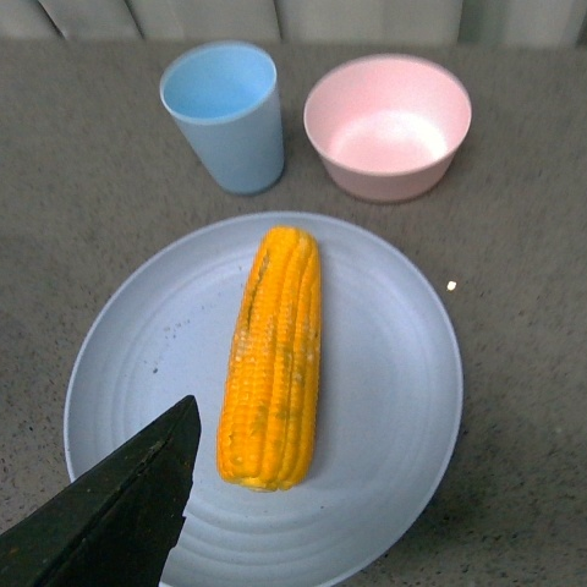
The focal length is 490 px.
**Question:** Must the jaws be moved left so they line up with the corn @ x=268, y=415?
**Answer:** Yep.

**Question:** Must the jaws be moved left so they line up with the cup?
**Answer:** Yep.

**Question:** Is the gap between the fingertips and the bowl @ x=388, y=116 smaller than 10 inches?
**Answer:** Nope.

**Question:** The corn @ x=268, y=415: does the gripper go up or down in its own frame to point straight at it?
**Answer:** Go down.

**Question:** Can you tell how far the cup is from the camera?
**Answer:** I'd say 13.7 inches.

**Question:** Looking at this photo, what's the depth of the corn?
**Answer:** About 9.4 inches.

